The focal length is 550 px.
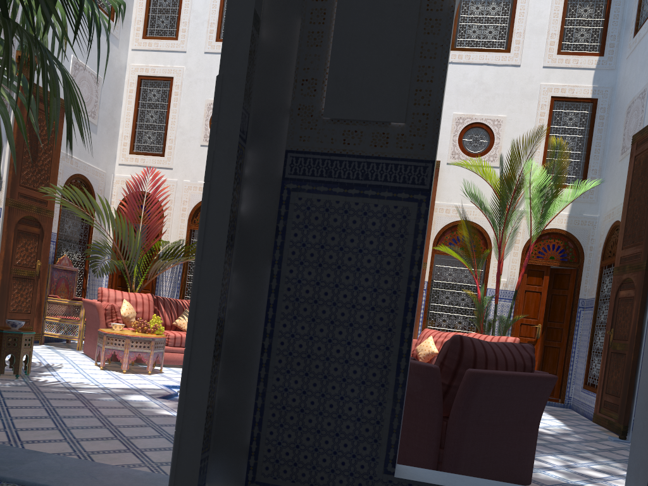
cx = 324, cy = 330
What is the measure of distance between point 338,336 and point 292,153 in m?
0.60

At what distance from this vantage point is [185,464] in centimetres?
152

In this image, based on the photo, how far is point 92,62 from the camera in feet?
20.4

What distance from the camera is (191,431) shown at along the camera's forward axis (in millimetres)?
1521

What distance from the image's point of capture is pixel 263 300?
1.79 metres

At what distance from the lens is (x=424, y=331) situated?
18.0 ft

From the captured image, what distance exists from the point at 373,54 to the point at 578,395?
5002mm

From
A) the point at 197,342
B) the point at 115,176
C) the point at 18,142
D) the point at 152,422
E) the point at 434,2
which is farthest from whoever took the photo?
the point at 115,176

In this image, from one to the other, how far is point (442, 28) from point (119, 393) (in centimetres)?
295

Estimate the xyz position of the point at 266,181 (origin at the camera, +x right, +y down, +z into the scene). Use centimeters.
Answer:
(-18, -48, 179)

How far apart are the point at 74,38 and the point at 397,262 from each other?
215 cm

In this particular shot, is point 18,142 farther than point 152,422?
Yes

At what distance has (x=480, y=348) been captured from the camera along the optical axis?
92.2 inches

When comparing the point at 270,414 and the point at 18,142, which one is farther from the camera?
the point at 18,142

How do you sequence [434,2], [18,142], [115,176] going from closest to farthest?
[434,2] < [18,142] < [115,176]

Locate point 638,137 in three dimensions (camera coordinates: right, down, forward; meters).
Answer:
(2.62, -1.60, 4.61)

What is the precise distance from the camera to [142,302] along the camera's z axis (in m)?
5.57

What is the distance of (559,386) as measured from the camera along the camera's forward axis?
6016mm

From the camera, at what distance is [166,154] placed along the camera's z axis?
6.77 meters

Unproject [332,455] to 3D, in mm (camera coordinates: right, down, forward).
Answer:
(27, 394, 1741)

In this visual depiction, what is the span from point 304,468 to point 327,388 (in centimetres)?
26

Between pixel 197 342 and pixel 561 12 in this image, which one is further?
pixel 561 12

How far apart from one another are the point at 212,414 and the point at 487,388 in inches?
44.6
